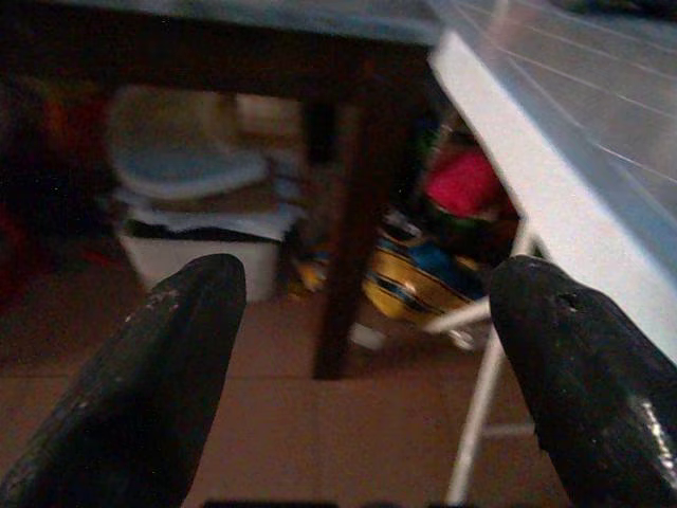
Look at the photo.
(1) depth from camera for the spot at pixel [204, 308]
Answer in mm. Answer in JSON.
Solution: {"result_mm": 76}
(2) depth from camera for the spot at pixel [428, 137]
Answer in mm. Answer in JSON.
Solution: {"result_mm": 1041}
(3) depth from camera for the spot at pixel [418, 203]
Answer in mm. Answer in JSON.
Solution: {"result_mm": 1039}
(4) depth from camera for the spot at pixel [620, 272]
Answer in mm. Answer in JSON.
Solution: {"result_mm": 191}
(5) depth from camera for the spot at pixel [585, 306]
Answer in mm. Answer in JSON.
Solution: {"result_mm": 73}
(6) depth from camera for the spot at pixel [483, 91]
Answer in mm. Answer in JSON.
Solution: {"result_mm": 329}
